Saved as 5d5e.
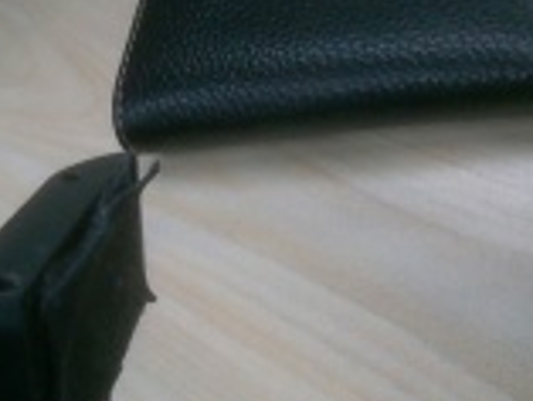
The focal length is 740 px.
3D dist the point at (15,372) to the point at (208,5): 11.6cm
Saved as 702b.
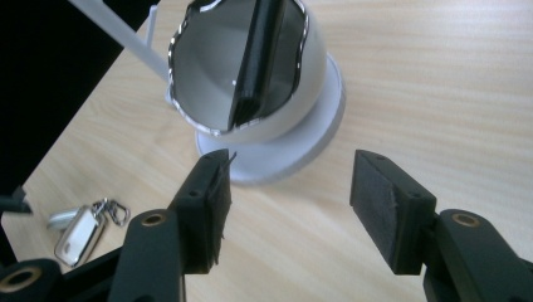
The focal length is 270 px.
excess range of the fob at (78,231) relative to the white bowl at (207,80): 5.0cm
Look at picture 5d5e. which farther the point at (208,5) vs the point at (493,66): the point at (208,5)
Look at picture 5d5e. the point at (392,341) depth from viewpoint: 13.7cm
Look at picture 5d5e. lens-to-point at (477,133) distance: 14.5cm
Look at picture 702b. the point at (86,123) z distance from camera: 49.0cm
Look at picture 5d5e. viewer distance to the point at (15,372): 6.6cm
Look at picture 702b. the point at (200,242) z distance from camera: 7.3cm
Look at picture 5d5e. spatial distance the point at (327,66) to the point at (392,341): 5.4cm
